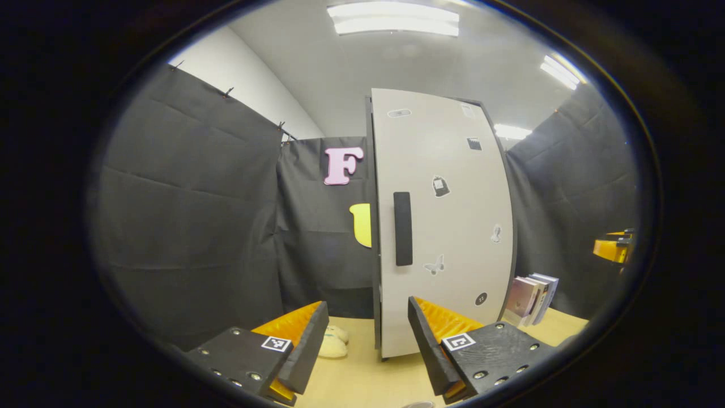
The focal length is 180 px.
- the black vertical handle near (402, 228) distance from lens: 41.0cm
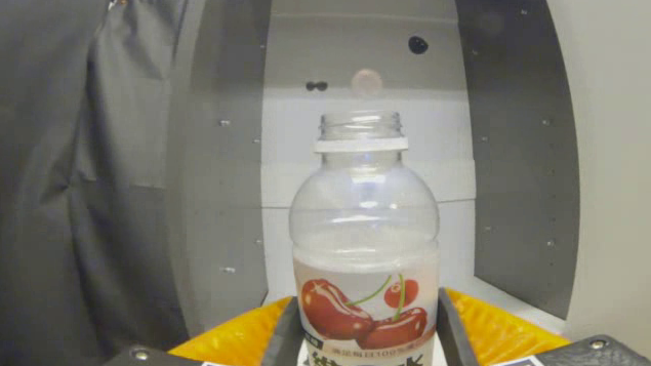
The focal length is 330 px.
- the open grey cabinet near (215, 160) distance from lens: 31.8cm
